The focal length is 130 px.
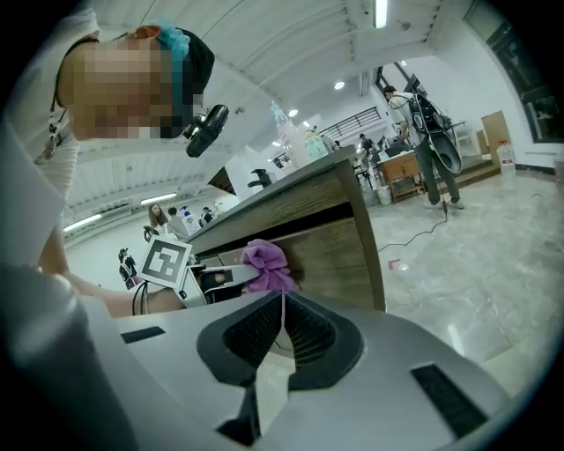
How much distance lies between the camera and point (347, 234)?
0.185 meters

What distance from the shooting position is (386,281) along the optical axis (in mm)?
729

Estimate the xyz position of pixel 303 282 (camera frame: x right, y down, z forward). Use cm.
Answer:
(3.9, 11.5, 25.4)

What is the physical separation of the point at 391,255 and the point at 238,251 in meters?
1.177

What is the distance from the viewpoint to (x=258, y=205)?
236 millimetres

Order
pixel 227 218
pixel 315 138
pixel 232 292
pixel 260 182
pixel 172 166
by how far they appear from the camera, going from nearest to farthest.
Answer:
pixel 232 292
pixel 227 218
pixel 315 138
pixel 260 182
pixel 172 166

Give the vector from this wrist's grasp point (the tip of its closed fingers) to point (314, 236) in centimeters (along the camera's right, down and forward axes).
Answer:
(5.5, -3.4, 10.5)

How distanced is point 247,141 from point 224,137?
0.777 meters

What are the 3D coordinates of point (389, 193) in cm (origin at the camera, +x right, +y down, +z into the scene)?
(188.1, -56.4, 198.9)

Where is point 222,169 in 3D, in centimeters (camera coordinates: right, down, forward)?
(-203.6, -183.2, 400.7)

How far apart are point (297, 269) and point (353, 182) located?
179 millimetres

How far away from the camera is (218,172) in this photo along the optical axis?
4042 mm

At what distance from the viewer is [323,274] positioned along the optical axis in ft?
0.742

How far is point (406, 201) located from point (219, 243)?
2659 mm

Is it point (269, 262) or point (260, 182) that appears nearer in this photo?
point (269, 262)

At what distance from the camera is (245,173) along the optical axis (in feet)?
11.443

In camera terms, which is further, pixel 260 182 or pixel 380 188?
pixel 380 188

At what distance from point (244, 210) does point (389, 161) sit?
8.381ft

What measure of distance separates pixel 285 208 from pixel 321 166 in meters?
0.086

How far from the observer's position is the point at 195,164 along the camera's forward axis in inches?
129.44

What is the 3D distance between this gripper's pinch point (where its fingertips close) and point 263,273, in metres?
0.138

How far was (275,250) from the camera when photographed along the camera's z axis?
232mm

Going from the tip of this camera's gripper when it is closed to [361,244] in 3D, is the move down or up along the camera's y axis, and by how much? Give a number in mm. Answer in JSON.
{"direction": "up", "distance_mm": 24}

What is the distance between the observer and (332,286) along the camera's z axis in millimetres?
226

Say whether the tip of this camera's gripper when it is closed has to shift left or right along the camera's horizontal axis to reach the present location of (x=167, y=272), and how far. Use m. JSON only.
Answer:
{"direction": "left", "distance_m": 0.146}

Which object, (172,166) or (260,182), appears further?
(172,166)

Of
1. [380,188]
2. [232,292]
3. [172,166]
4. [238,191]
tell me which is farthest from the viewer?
[238,191]
